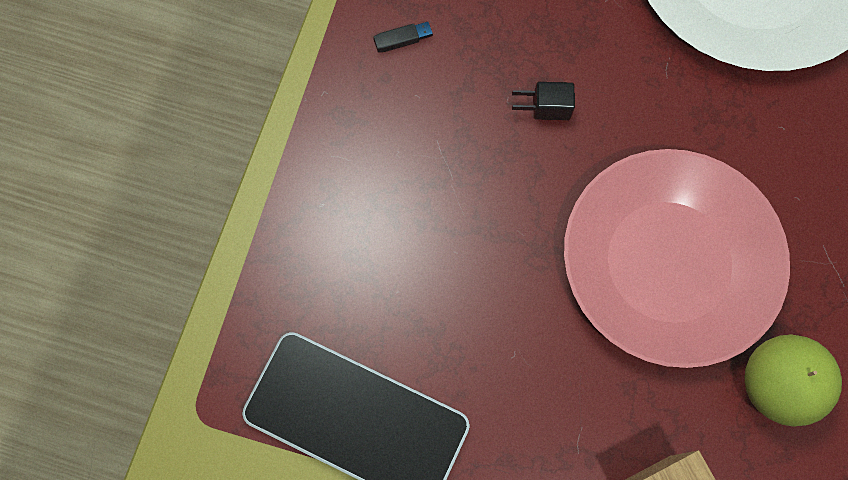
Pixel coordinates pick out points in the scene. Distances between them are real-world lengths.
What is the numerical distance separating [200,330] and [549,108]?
0.32 m

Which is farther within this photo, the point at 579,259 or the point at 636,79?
the point at 636,79

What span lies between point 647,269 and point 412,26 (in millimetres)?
273

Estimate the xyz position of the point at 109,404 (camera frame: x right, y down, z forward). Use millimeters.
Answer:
(-446, 233, 1322)

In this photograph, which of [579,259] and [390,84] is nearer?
[579,259]

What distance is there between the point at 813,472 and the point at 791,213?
198mm

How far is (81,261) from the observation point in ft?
4.52

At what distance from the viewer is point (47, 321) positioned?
4.442 ft

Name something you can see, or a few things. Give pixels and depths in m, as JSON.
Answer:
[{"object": "plug", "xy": [550, 100], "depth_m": 0.730}]

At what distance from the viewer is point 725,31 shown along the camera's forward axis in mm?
768

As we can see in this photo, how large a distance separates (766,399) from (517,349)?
0.18 meters

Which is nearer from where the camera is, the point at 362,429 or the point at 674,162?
the point at 362,429

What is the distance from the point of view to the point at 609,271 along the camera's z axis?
0.72 meters

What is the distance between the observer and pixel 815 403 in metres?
0.64

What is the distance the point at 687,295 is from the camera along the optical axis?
711mm

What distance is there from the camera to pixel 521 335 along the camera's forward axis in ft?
2.32

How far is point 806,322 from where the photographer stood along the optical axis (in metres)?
0.71

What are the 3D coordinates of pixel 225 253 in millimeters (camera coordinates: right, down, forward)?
(-154, 10, 722)
